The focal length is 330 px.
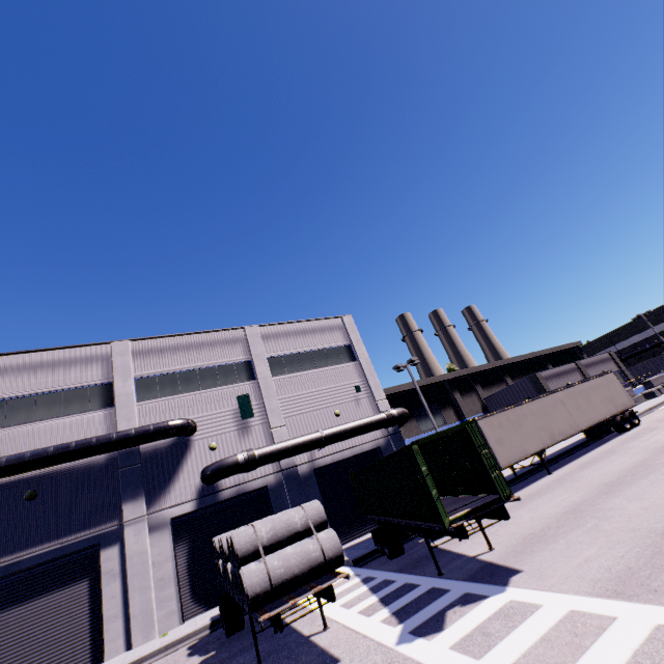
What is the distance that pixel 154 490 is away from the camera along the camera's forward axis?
17.1 m

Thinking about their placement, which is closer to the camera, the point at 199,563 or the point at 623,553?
the point at 623,553

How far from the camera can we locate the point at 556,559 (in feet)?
26.5

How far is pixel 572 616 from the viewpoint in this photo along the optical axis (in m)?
5.76

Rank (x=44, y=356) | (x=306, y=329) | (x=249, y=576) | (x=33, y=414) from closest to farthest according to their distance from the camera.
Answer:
(x=249, y=576) < (x=33, y=414) < (x=44, y=356) < (x=306, y=329)

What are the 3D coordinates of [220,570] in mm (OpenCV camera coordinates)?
(-4078, 8707, 12141)

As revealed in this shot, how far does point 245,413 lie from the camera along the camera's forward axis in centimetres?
2056

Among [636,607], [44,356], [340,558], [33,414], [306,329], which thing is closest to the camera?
[636,607]

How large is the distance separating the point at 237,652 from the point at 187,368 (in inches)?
573

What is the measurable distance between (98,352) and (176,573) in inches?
500

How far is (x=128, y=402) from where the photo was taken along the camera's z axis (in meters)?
18.6

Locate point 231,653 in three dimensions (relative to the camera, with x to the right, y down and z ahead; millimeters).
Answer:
(-3051, 9785, 10117)

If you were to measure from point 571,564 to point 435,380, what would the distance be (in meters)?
33.2

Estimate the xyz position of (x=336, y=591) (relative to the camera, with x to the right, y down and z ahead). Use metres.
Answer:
(0.17, 9.51, 12.15)

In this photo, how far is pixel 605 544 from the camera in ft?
26.0

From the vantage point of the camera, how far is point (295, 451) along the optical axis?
1925cm

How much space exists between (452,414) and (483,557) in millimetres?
31309

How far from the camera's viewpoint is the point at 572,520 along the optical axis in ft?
33.7

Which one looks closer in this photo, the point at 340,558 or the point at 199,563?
the point at 340,558

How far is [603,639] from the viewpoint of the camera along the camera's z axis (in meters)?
4.97

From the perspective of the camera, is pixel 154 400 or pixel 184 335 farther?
pixel 184 335

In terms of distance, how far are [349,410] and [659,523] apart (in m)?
16.9

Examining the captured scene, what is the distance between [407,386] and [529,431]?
62.9ft
